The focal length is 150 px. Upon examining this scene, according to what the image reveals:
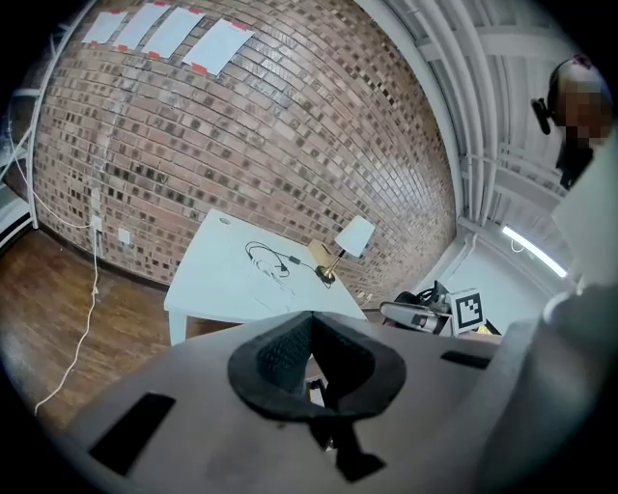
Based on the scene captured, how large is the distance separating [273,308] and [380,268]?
5.335 feet

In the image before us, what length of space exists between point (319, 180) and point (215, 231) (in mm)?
624

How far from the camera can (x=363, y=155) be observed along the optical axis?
844mm

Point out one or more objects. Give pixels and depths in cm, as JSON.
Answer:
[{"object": "lamp", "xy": [352, 239], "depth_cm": 69.0}]

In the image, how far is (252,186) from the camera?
0.717 m

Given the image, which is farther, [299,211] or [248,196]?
[299,211]

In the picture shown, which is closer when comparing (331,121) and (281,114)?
(281,114)

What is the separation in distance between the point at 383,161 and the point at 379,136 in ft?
0.612

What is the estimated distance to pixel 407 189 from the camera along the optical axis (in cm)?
115.7

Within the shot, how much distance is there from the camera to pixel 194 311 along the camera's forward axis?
10.20 inches

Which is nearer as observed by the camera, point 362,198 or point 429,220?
point 362,198

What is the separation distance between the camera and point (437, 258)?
2664mm

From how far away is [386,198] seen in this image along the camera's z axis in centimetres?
111.5

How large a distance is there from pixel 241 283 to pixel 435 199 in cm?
212.1

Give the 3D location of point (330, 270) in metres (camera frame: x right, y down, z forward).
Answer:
(0.114, 0.156, 0.789)

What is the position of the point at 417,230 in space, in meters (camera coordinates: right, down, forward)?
(1.360, -0.155, 1.602)

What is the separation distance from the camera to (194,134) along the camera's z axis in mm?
474

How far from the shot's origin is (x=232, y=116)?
498mm
